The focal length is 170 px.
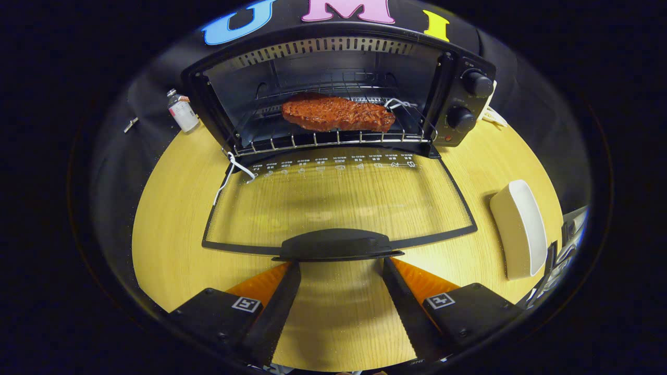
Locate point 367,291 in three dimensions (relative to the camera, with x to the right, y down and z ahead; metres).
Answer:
(0.027, 0.103, 0.133)

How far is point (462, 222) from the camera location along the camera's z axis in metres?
0.16

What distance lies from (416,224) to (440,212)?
37mm

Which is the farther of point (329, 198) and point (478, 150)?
point (478, 150)

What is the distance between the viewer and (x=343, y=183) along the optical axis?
0.20 metres

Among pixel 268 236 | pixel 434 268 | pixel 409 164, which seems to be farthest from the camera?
pixel 409 164

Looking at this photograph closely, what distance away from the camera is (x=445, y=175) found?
19.6 cm

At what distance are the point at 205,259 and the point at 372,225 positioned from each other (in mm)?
215

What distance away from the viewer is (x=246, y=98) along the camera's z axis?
0.574ft

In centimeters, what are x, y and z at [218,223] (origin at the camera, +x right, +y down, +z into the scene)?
(-15.6, 4.3, 18.0)

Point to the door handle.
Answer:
[336,244]

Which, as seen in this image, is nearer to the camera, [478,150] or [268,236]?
[268,236]

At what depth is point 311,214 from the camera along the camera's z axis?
0.586 feet

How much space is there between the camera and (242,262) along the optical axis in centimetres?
15.3

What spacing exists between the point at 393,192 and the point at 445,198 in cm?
6.8

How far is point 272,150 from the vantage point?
0.20 metres

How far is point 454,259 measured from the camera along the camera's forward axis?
0.450ft

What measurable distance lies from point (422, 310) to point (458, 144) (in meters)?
0.23
